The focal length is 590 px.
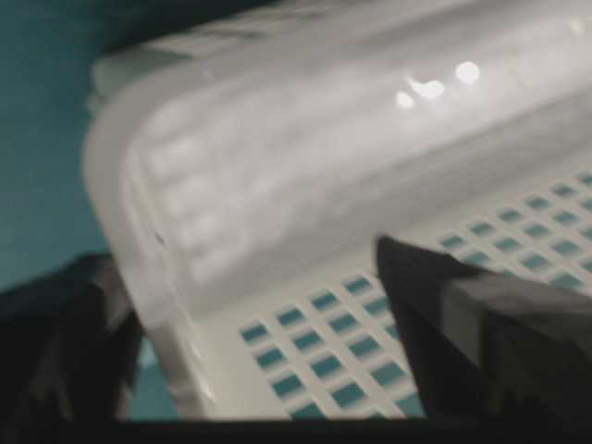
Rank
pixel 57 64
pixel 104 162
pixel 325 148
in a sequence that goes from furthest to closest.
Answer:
pixel 325 148 → pixel 57 64 → pixel 104 162

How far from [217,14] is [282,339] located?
0.408 ft

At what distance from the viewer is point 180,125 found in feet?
0.723

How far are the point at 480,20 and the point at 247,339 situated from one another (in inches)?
6.49

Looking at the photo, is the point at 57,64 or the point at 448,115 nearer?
the point at 57,64

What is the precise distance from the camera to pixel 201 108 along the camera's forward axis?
0.726ft

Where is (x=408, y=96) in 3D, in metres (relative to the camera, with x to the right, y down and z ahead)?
(0.052, -0.052, 0.250)

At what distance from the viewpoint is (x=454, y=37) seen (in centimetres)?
24.8

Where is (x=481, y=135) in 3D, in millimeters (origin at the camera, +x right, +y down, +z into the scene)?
(91, -38, 272)

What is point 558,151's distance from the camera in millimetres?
288

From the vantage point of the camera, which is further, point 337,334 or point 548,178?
point 548,178

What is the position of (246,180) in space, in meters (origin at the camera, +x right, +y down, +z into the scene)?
(-0.016, -0.015, 0.237)

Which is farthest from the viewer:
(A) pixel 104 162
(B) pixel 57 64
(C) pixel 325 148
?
(C) pixel 325 148

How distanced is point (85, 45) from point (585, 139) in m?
0.236

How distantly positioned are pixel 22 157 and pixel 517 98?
0.699 feet

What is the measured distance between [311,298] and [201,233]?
0.053 meters

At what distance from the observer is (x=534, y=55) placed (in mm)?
267

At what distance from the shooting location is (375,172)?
0.846 ft

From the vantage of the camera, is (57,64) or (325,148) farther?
(325,148)

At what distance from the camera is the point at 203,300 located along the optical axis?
24.7 centimetres

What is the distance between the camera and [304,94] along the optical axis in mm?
232

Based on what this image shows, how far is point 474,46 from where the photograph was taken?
25.3 centimetres

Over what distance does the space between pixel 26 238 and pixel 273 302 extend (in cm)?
9.9
